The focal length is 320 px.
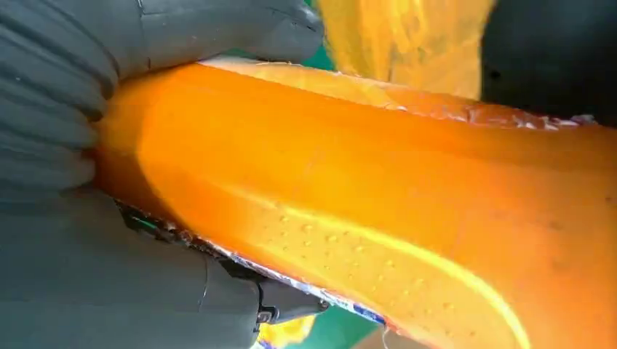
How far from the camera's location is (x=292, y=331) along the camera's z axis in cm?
39.6
